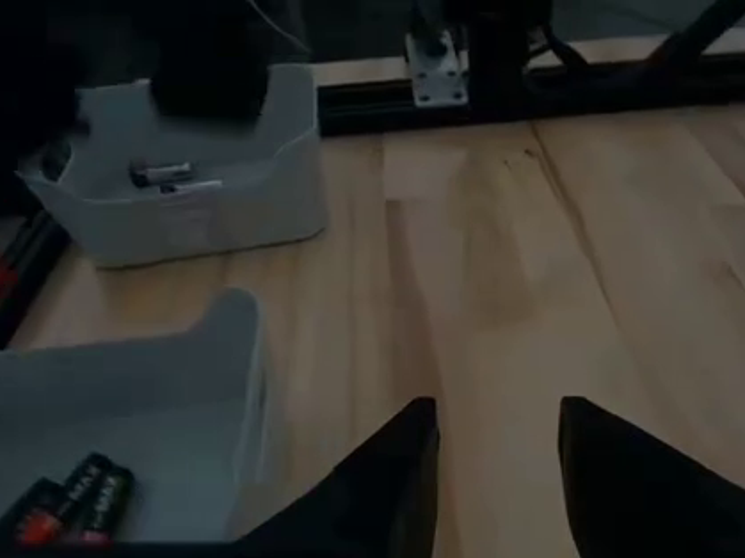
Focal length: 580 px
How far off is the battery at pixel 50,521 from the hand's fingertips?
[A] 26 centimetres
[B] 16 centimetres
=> [A] 26 centimetres
